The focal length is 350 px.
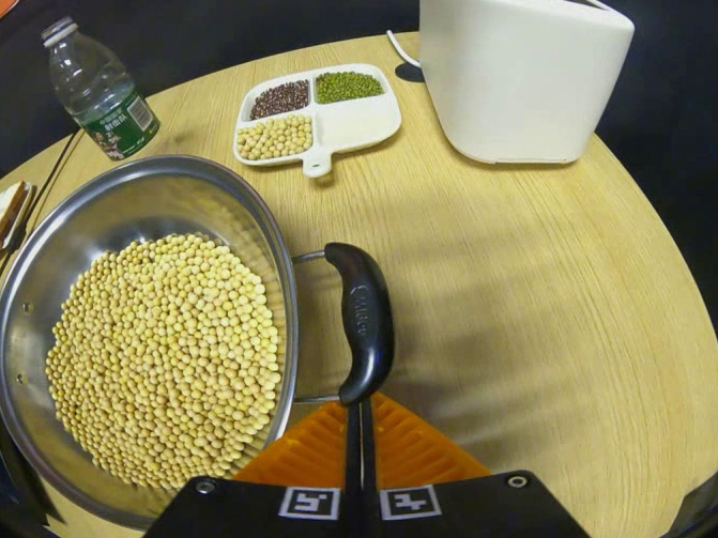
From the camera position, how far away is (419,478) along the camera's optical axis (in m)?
0.079

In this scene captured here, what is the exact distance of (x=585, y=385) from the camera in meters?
0.169

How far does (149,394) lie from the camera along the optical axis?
192 mm

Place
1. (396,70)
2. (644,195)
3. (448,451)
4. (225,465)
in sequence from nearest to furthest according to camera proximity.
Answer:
(448,451) < (225,465) < (644,195) < (396,70)

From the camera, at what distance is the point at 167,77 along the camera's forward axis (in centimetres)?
43.9

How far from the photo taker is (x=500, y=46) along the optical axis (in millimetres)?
153

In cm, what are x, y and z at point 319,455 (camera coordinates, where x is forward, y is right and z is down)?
(9.4, -1.2, 6.4)

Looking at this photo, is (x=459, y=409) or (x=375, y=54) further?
(x=375, y=54)

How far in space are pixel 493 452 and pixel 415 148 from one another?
0.846 ft

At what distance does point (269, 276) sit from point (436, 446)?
155mm

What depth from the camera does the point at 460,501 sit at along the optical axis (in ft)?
0.200

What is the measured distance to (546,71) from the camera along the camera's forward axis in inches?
6.34

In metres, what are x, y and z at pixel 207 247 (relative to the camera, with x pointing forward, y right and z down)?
(0.240, -0.110, -0.018)

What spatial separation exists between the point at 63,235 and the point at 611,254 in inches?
16.88

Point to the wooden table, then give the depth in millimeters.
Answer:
[546,303], 198 millimeters

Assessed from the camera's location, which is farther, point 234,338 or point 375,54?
point 375,54

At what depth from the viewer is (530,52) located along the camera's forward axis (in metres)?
0.151

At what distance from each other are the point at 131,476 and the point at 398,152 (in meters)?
0.347
